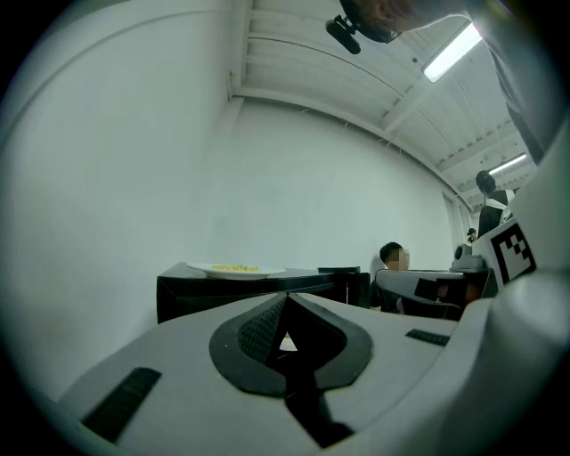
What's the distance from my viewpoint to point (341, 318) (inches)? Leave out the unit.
2.5
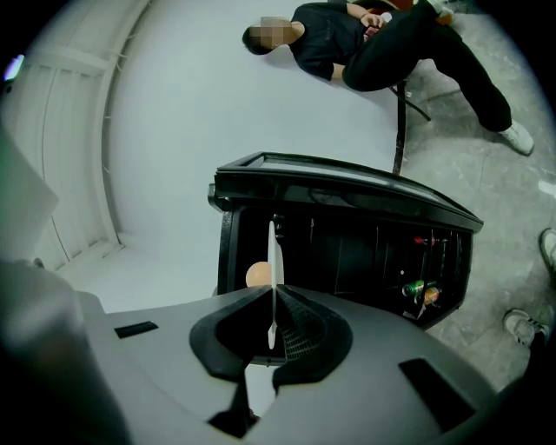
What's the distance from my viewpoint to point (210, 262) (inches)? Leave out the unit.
39.3
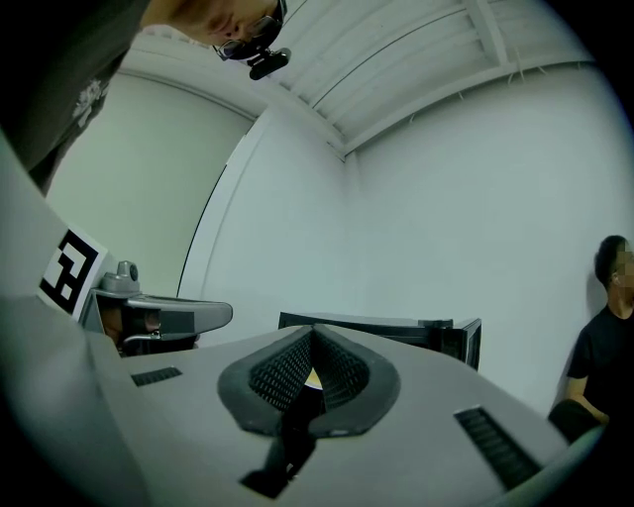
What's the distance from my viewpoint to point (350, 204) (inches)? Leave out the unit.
52.3
